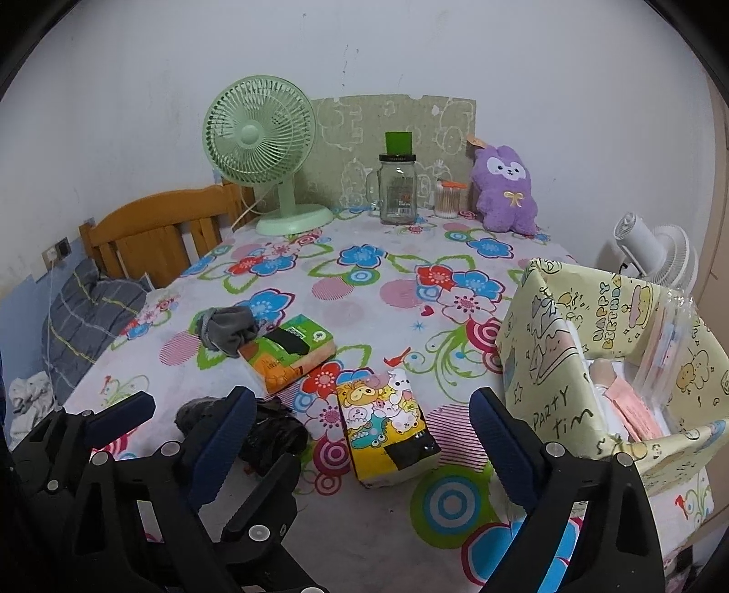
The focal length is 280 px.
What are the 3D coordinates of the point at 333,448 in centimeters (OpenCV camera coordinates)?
(-2.0, 9.3, 17.7)

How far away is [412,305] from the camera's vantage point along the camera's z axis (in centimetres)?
30.9

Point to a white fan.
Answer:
(655,251)

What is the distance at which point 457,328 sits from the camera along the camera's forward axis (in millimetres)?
272

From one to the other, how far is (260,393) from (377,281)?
8.02 inches

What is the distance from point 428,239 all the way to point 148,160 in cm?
88.2

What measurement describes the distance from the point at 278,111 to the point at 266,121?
1.06 inches

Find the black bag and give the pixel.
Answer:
[269,433]

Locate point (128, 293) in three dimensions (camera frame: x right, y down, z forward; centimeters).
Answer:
(-79.7, -6.8, 71.0)

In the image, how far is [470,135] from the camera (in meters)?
0.518

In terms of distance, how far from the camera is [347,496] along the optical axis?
0.147 metres

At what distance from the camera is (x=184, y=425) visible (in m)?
0.160

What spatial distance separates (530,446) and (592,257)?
2.848ft

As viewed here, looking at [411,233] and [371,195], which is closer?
[411,233]

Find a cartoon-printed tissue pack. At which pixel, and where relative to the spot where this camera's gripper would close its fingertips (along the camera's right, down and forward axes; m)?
[388, 426], offset (0.015, 0.033, 0.033)

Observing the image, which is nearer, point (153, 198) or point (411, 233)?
point (411, 233)

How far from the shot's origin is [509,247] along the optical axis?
43.8 centimetres

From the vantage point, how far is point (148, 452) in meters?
0.161

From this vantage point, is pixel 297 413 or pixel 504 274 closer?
pixel 297 413

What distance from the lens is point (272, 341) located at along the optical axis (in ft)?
0.754
